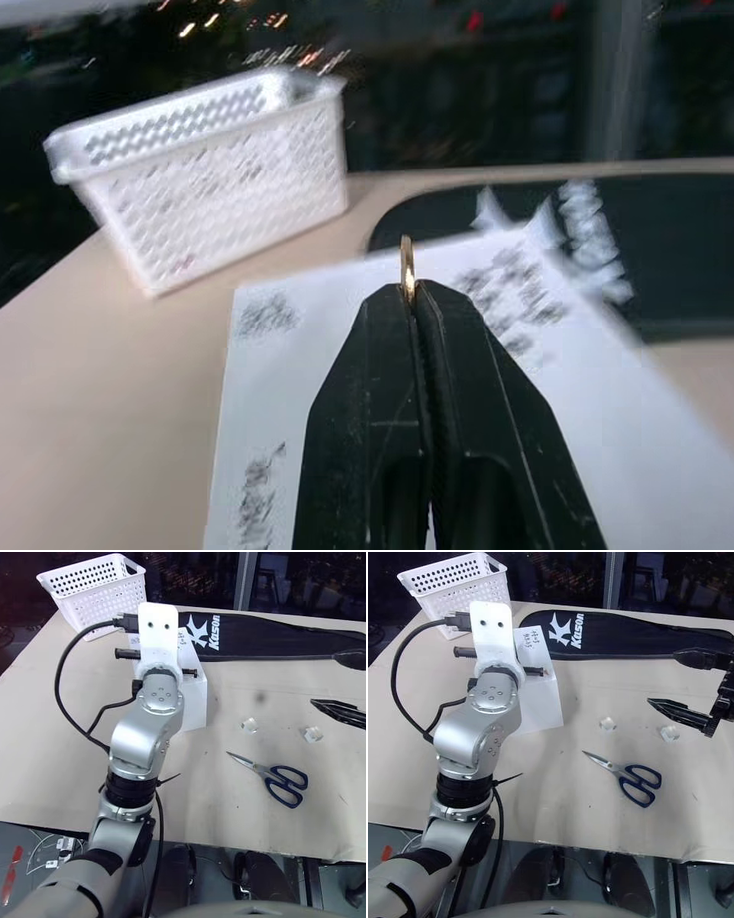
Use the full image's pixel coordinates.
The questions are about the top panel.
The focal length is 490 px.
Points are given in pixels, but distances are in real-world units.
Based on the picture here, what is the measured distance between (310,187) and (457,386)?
39.7 centimetres

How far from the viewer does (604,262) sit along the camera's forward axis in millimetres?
360

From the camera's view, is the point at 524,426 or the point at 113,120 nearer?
the point at 524,426

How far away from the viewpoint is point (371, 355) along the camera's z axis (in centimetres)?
7.1

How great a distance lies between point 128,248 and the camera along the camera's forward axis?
39.7 cm

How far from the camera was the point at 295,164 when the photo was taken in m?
0.427

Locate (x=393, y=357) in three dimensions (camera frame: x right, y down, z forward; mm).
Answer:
(4, 12, 70)

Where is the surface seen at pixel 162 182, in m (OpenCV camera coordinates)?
(-0.162, -0.073, 0.385)

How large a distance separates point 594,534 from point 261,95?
53.1cm

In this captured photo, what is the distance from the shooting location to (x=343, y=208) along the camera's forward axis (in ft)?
1.565

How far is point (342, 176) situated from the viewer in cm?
45.8

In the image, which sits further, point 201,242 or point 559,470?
point 201,242

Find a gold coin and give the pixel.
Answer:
[405, 267]

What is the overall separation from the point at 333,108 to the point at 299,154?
4.9cm

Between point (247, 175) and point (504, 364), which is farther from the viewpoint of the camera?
point (247, 175)

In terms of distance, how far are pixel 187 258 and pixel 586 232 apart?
1.106 feet

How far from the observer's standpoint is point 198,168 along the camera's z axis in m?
0.392

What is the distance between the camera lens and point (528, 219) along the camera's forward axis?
16.91 inches
